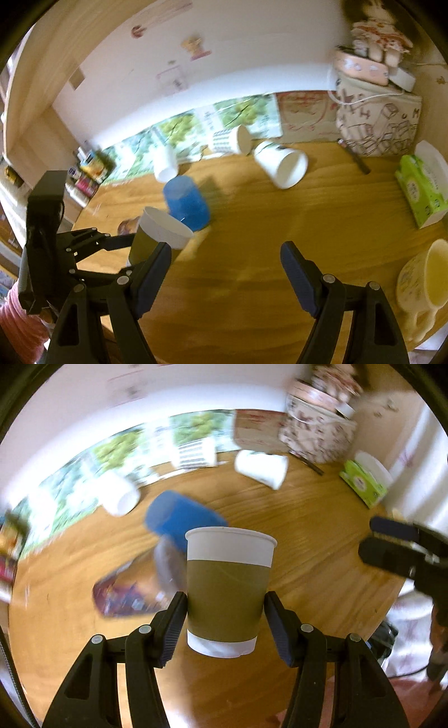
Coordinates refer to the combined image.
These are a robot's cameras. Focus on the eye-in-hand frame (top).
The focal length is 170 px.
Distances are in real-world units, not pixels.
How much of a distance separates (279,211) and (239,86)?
0.30 metres

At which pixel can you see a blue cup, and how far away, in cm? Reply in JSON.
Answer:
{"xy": [186, 203], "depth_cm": 28.6}

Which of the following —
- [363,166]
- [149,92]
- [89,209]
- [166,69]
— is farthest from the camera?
[89,209]

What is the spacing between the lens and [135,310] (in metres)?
0.06

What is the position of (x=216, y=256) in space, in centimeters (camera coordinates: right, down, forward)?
(-1.7, 9.8, 27.0)

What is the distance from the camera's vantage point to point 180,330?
206 millimetres

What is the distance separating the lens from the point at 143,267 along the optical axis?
0.08 meters

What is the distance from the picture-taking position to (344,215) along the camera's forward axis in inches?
9.39

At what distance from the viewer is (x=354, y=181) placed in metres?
0.27

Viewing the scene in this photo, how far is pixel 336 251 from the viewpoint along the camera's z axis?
0.694 feet

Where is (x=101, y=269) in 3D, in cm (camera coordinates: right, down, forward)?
(-31.5, 18.2, 32.3)

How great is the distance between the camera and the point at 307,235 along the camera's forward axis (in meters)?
0.24

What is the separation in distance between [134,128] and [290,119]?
47.2 cm

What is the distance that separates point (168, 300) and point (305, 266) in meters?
0.26

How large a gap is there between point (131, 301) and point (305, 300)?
0.08 m

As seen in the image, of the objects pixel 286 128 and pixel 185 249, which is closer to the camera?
pixel 185 249

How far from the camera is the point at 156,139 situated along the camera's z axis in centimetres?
50.7

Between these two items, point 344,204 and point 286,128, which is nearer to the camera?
point 344,204
